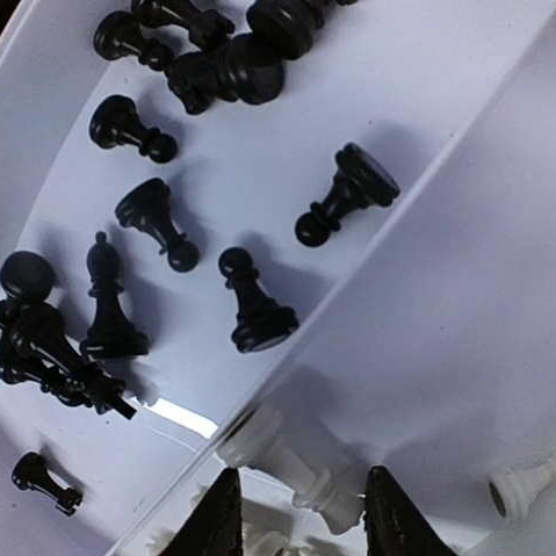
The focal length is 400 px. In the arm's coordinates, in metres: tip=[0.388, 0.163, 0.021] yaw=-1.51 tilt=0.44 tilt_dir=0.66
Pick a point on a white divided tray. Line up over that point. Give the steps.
White divided tray: pixel (481, 316)
Spot straight below the gripper: (303, 486)
Gap right in the image ~ 0.042 m
Gap up in the image ~ 0.045 m
Image right, in the arm's axes = (cos(yaw), sin(yaw)) = (cos(-1.51), sin(-1.51)) = (0.061, -0.998)
Image up, in the arm's axes = (-sin(yaw), cos(yaw)) = (0.998, 0.061)
Move = gap right * image right + gap up * image up = 0.042 * (0.061, -0.998) + 0.045 * (0.998, 0.061) = (0.047, -0.039) m
Goal = tip + move = (0.388, 0.163) + (0.047, -0.039) = (0.435, 0.124) m
Distance to move = sqrt(0.047**2 + (-0.039)**2) = 0.061 m
Lined up already (within 0.02 m)? 0.061 >= 0.02, so no
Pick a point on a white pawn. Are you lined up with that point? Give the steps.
White pawn: pixel (514, 488)
Spot straight below the gripper: (303, 486)
Gap right in the image ~ 0.054 m
Gap up in the image ~ 0.002 m
Image right, in the arm's axes = (cos(yaw), sin(yaw)) = (cos(-1.51), sin(-1.51)) = (0.061, -0.998)
Image up, in the arm's axes = (-sin(yaw), cos(yaw)) = (0.998, 0.061)
Move = gap right * image right + gap up * image up = 0.054 * (0.061, -0.998) + 0.002 * (0.998, 0.061) = (0.005, -0.054) m
Goal = tip + move = (0.388, 0.163) + (0.005, -0.054) = (0.393, 0.109) m
Distance to move = sqrt(0.005**2 + (-0.054)**2) = 0.054 m
Lined up (within 0.02 m)? 0.054 >= 0.02, so no
